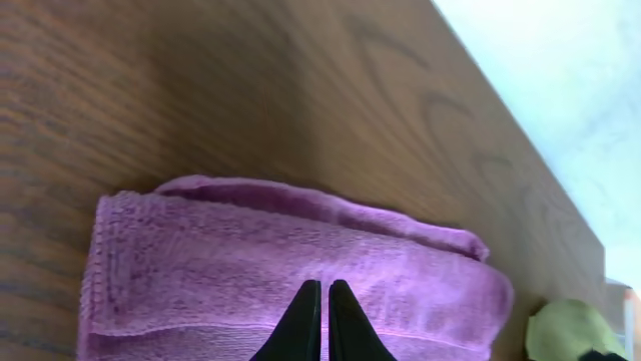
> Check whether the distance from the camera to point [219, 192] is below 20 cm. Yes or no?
yes
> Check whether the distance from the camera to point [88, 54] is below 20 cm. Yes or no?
yes
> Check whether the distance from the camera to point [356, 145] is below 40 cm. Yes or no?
yes
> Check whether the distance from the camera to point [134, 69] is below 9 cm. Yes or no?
no
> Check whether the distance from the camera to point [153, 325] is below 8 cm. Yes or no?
no
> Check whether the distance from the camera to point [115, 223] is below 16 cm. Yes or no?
yes
